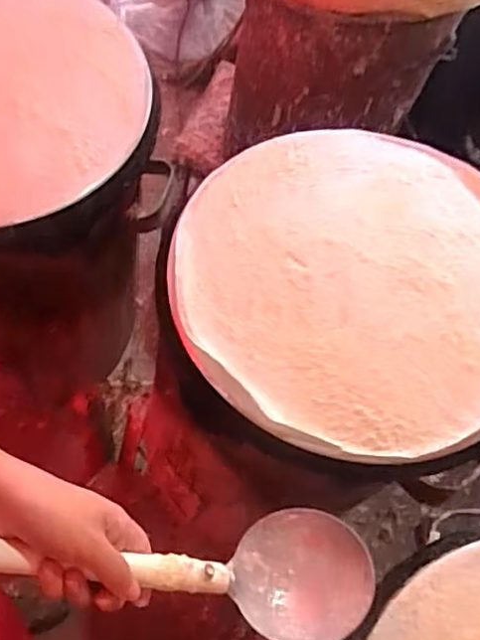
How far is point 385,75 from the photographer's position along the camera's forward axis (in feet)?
3.12

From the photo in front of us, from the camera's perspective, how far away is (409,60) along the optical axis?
37.11 inches

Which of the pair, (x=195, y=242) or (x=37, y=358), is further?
(x=37, y=358)

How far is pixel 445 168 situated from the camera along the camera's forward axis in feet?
2.55

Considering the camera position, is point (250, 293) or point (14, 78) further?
point (14, 78)

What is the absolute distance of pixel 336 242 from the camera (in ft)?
2.29

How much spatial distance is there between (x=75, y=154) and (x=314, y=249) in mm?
274

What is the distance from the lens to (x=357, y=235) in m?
0.71

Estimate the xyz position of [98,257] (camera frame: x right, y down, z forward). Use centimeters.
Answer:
(-16.3, -6.8, 72.7)

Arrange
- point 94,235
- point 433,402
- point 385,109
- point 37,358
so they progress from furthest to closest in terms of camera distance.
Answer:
point 385,109 > point 37,358 > point 94,235 > point 433,402

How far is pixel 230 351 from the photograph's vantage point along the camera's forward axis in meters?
0.63

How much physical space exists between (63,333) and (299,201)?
1.189 ft

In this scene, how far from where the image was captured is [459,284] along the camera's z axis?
0.70 meters

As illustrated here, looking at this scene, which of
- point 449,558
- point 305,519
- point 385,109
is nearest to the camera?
point 305,519

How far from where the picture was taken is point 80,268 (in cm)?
72.5

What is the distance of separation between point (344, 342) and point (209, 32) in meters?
1.50

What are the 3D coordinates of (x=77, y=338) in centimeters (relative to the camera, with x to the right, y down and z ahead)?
(-23.1, 2.6, 88.0)

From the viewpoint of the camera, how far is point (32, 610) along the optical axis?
109.2cm

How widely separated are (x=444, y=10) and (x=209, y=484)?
25.08 inches

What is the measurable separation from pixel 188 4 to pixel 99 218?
1.44m

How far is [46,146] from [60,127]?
30mm

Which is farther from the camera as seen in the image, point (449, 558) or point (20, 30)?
point (20, 30)

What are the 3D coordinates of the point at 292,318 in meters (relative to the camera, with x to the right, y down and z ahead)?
(0.046, 0.002, 0.647)
